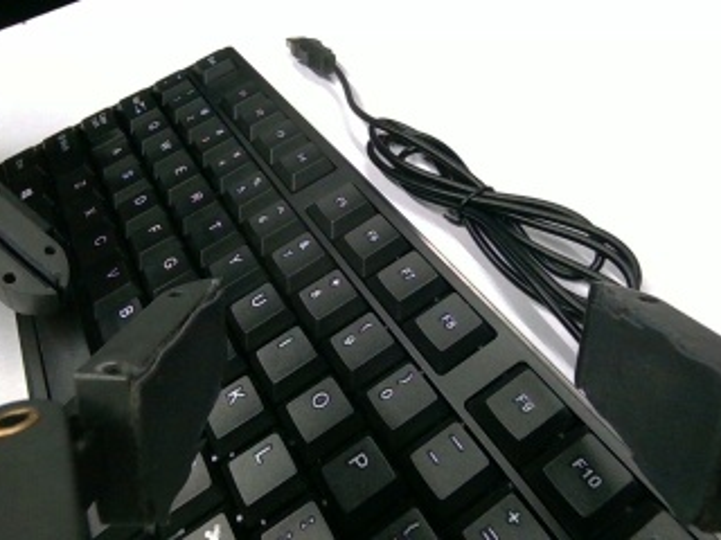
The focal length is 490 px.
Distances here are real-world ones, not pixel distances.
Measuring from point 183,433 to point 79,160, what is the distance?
0.18 metres

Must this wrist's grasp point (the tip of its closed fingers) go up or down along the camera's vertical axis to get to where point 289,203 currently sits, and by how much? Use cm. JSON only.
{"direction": "up", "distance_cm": 3.2}

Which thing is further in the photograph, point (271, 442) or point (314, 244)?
point (314, 244)

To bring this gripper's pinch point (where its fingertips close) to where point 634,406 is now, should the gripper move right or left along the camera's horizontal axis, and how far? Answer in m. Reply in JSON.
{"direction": "right", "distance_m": 0.035}

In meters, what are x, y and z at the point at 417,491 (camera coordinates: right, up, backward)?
(0.013, -0.051, -0.111)

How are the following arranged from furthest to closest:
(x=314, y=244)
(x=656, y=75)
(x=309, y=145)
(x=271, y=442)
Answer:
(x=656, y=75), (x=309, y=145), (x=314, y=244), (x=271, y=442)

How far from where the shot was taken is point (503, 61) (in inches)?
9.02

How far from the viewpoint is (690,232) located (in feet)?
0.52

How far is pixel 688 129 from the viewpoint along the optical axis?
186mm

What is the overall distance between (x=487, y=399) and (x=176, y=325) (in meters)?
0.07

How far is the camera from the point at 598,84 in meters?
0.21

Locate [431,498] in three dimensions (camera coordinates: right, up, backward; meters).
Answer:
(0.016, -0.051, -0.108)

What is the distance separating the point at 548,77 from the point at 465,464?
178 millimetres

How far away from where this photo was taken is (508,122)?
0.20 meters

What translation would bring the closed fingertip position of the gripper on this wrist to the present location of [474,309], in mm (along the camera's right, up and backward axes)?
(24, -2, -21)

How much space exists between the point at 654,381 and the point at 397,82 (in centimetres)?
19.5

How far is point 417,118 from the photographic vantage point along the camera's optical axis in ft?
0.71

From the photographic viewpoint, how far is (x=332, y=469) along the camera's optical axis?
0.11 metres

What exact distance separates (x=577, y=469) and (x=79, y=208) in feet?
0.62

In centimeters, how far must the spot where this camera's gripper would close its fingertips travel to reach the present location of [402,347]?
2.3

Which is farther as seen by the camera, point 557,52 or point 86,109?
point 86,109

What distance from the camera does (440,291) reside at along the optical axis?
5.47 inches

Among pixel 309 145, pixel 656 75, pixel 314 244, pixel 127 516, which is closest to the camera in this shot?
pixel 127 516

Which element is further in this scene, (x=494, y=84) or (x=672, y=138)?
(x=494, y=84)

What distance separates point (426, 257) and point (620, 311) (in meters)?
0.07

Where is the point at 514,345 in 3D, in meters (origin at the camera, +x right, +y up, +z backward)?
(0.040, -0.020, -0.127)

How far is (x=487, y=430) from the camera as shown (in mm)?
115
